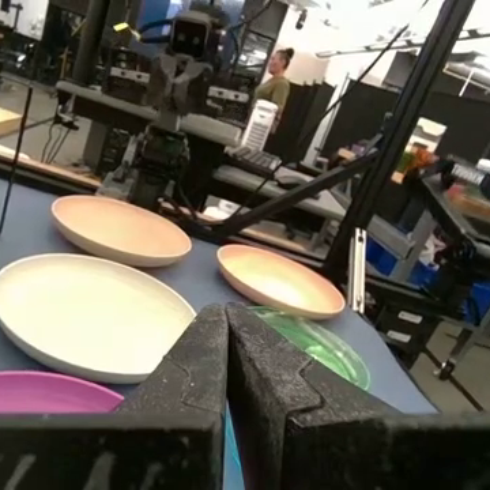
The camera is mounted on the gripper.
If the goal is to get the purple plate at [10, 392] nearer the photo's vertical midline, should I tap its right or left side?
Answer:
Left
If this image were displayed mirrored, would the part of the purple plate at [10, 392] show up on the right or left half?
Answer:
Right
